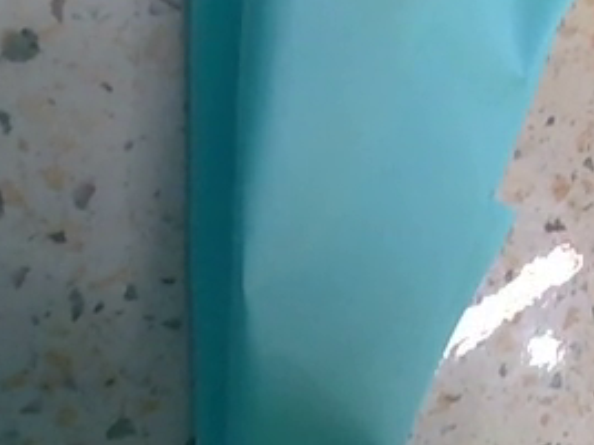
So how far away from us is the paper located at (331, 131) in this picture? about 3.8 inches
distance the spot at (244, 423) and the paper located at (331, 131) about 1.3 inches
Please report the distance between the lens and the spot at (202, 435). about 3.9 inches
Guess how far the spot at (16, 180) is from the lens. about 3.6 inches
